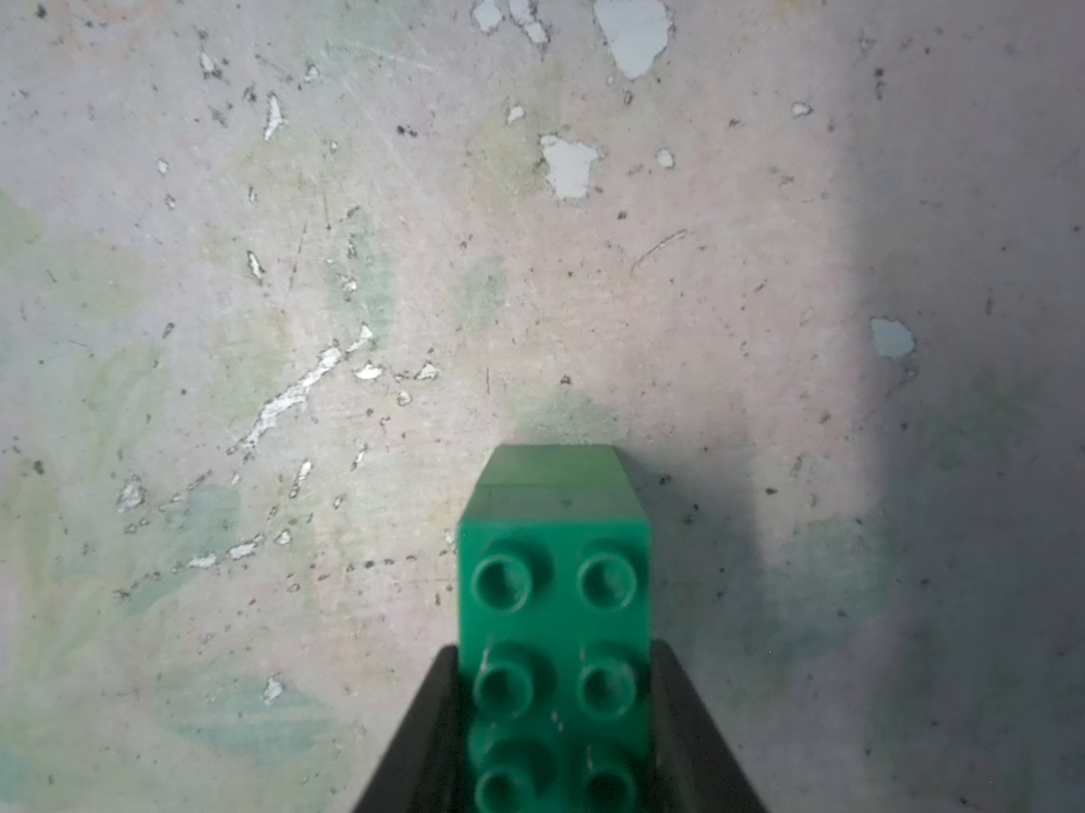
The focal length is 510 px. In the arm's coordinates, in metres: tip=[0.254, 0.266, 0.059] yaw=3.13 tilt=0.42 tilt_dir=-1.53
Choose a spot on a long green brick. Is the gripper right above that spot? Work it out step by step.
Long green brick: at (556, 580)
Spot straight below the gripper: (544, 664)
Offset right in the image ≈ 0.002 m
Offset up in the image ≈ 0.022 m
Image right, in the arm's axes = (cos(yaw), sin(yaw)) = (cos(3.13), sin(3.13)) = (-1.000, 0.012)
Image up, in the arm's axes = (-sin(yaw), cos(yaw)) = (-0.012, -1.000)
Move = offset right * image right + offset up * image up = 0.002 * (-1.000, 0.012) + 0.022 * (-0.012, -1.000) = (-0.002, -0.022) m
Target = tip + move = (0.254, 0.266) + (-0.002, -0.022) = (0.252, 0.244) m
Length of the move = sqrt((-0.002)^2 + (-0.022)^2) = 0.022 m
Lined up (within 0.02 m)? 0.022 >= 0.02, so no
